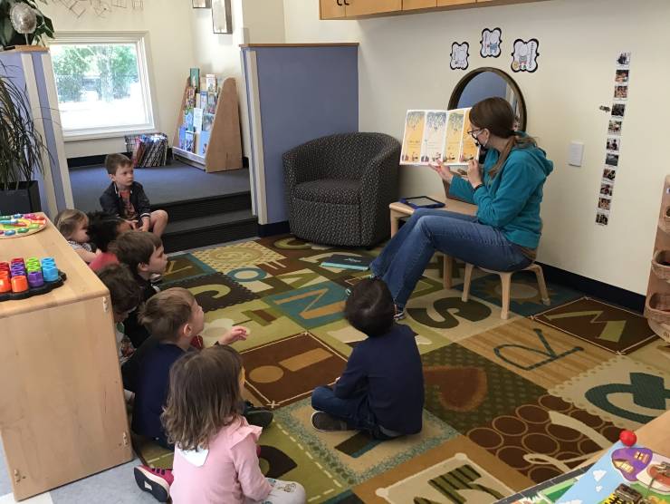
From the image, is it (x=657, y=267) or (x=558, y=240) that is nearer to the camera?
(x=657, y=267)

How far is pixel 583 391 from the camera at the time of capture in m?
2.45

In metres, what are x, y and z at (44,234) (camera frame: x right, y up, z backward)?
(-1.21, 0.07, -2.45)

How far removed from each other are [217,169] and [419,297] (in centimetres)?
322

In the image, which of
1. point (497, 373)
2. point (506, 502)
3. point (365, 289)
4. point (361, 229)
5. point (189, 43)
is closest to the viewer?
point (506, 502)

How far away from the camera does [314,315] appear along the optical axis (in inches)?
126

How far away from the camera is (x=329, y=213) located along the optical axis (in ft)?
13.7

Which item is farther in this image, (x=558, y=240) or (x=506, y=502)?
(x=558, y=240)

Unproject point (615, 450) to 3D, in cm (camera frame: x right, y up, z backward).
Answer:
(59, -42, -124)

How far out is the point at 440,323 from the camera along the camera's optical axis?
3.08 meters

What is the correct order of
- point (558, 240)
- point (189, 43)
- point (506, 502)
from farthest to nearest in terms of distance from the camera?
point (189, 43), point (558, 240), point (506, 502)

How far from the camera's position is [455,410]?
7.63 ft

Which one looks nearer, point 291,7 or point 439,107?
point 439,107

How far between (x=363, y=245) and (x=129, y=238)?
1.92 metres

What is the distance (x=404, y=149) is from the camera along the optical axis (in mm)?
3533

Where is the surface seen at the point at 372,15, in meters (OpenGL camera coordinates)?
(0.26, 1.64, -4.09)

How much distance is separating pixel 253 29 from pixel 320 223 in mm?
2279

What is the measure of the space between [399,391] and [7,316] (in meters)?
1.24

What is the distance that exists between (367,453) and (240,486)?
613 millimetres

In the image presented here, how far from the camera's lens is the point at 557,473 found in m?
1.97

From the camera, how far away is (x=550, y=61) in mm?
3324

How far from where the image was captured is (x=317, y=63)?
14.8ft

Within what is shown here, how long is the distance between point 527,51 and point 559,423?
86.3 inches
